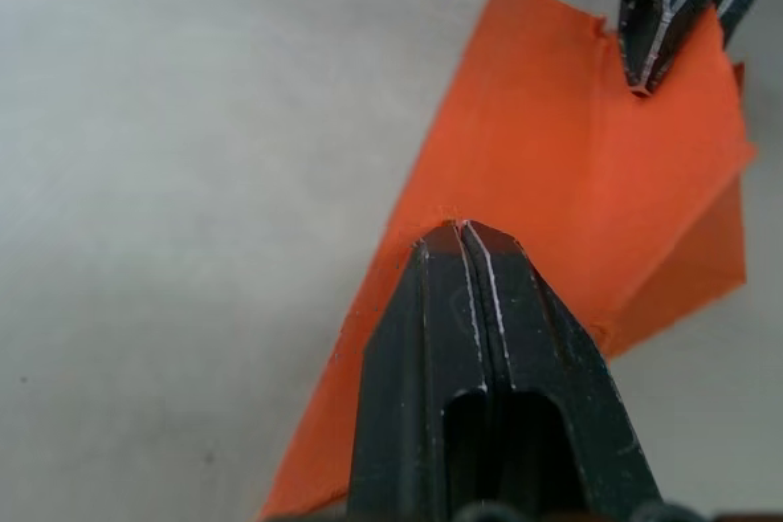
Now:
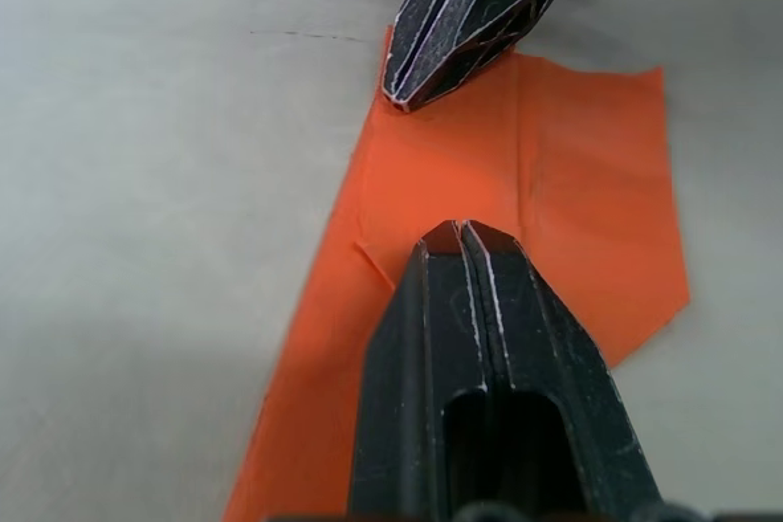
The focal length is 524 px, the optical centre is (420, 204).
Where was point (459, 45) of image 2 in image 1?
moved
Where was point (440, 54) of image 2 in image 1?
moved
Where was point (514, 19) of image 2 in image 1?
moved
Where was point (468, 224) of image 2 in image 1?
on the gripper
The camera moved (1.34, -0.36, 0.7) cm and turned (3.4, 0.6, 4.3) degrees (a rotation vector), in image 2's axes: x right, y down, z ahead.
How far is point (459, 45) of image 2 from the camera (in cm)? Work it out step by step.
In image 1: it moved, so can't triangulate
Depth ≈ 11.3 cm
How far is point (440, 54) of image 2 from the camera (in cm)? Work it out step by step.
In image 1: it moved, so can't triangulate
Depth ≈ 11.4 cm
